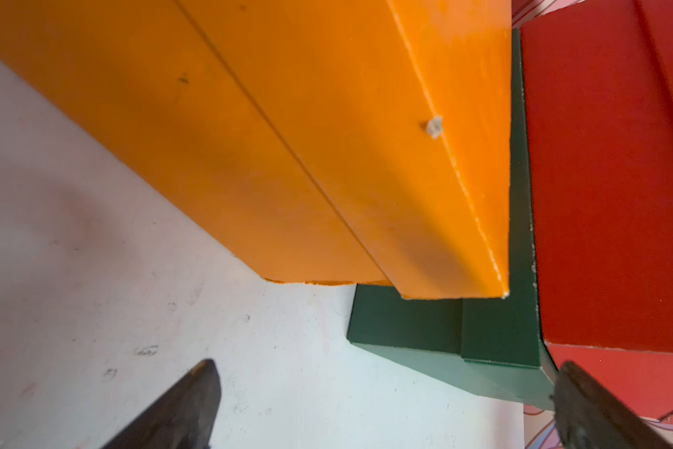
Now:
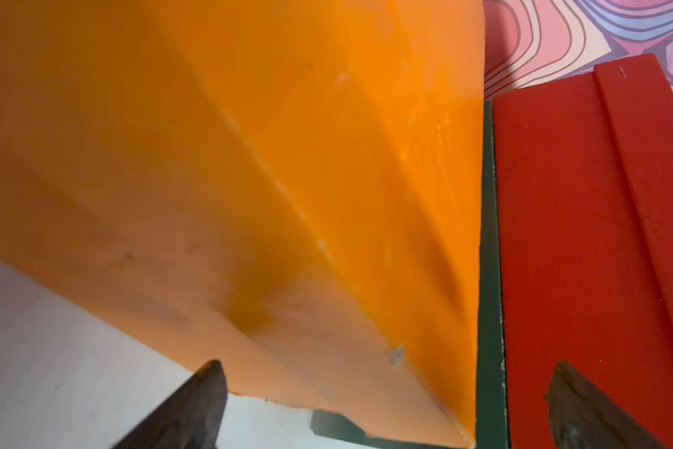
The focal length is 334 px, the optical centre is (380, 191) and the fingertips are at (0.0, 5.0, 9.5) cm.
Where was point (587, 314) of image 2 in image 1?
[621, 215]
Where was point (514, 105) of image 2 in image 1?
[543, 29]
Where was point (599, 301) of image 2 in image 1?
[634, 202]
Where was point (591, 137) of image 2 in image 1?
[627, 48]
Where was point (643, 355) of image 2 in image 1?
out of view
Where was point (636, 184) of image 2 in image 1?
out of view
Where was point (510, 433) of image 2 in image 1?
[541, 326]
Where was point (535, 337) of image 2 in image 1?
[567, 241]
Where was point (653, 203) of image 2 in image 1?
out of view
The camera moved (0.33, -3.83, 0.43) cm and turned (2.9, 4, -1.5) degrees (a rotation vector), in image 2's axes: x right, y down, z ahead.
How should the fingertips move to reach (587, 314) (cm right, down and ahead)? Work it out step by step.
In image 1: (621, 215)
Lens distortion: small, but non-square pixels can throw off triangulation
Estimated depth ≈ 18.0 cm
Right of the camera ≈ 11.1 cm
Down from the camera ≈ 6.2 cm
Offset = (right, down, depth) - fingertips = (11.1, 6.2, 18.0) - (0.0, 5.0, 9.5) = (11.1, 1.2, 8.5) cm
Would closing now pinch that exact spot? no
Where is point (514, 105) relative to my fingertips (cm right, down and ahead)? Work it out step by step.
In image 1: (543, 29)
Lens distortion: small, but non-square pixels can throw off triangulation
Estimated depth ≈ 28.4 cm
Right of the camera ≈ 11.3 cm
Down from the camera ≈ -6.8 cm
Offset = (right, down, depth) - fingertips = (11.3, -6.8, 28.4) - (0.0, 5.0, 9.5) = (11.3, -11.8, 18.9) cm
Would closing now pinch that exact spot? no
